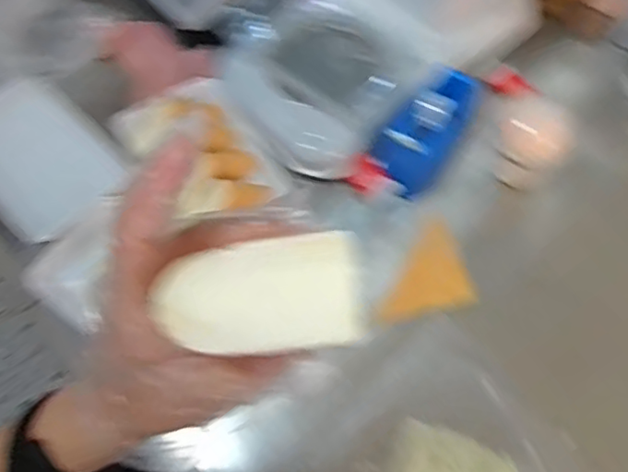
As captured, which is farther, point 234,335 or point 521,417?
point 521,417

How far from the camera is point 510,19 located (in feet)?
2.518

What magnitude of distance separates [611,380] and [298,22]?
1.769 feet

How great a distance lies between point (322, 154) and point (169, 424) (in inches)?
18.45

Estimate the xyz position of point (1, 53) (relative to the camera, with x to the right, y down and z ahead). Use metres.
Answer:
(-0.368, -0.215, 0.729)

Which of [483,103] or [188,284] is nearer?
[188,284]

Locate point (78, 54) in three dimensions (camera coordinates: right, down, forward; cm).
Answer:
(-29.2, -22.7, 76.7)

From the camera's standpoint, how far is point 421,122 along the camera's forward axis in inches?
26.08

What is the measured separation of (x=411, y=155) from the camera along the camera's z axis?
2.223 ft

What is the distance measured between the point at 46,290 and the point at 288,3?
0.442m

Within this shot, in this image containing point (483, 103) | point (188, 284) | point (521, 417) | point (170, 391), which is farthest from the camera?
point (483, 103)

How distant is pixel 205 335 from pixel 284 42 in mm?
566

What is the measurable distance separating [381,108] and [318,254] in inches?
18.96

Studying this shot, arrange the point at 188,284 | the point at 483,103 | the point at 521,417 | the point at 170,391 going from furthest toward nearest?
the point at 483,103, the point at 521,417, the point at 170,391, the point at 188,284

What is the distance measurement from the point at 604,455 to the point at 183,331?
0.520 metres

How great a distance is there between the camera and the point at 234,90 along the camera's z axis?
2.416 ft

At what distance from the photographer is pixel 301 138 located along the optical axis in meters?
0.703

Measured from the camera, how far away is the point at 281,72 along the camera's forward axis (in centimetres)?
71.4

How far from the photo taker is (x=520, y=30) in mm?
782

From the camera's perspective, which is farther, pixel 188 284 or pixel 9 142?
pixel 9 142

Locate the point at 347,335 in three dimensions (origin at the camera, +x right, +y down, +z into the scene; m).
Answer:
(0.013, 0.037, 0.227)

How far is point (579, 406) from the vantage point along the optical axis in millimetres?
607

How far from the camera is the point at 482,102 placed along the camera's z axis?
0.680 metres
